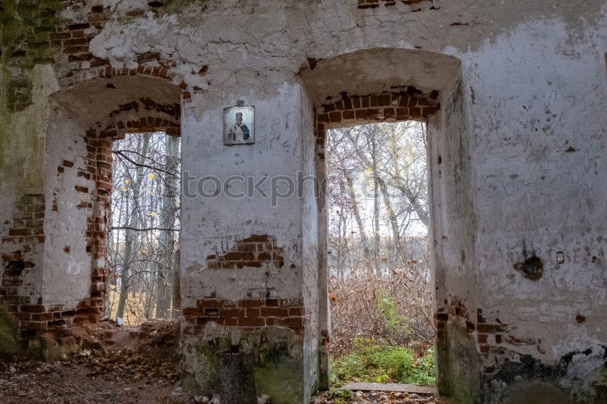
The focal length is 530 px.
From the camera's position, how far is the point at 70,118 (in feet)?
17.3

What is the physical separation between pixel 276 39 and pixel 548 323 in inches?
125

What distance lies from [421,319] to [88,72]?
539cm

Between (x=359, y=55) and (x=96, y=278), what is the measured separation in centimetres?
355

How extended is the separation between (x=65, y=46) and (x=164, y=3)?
108cm

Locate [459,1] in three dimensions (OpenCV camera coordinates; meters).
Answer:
(1.31, -1.70, 4.52)

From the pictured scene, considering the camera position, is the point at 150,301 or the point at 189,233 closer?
the point at 189,233

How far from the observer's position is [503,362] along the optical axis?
163 inches

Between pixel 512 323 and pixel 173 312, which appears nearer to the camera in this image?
pixel 512 323

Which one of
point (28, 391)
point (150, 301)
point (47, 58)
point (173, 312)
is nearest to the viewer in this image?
point (28, 391)

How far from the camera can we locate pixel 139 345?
5258 mm

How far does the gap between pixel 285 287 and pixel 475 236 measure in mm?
1553

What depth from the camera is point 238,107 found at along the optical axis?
4.56 m

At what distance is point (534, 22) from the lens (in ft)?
14.6

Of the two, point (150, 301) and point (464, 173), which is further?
point (150, 301)

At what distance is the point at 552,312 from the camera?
415 centimetres

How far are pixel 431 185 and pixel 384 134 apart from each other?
8523mm

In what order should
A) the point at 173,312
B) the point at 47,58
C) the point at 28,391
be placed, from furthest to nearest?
1. the point at 173,312
2. the point at 47,58
3. the point at 28,391

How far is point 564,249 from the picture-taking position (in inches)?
166

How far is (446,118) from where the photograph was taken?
5029mm

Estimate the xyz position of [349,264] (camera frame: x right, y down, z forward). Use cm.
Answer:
(96, 132, 1132)

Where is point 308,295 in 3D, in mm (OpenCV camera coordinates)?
(34, 792, 4523)

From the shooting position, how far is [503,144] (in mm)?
4333
